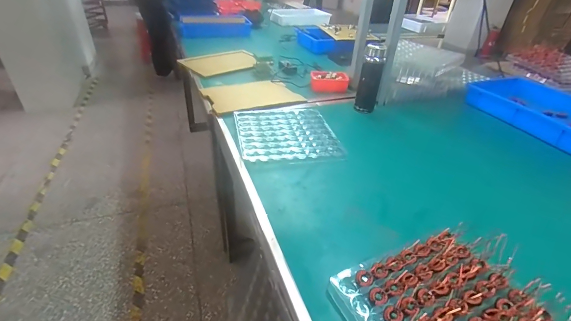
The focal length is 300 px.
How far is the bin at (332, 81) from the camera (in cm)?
122.1
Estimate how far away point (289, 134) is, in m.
0.925
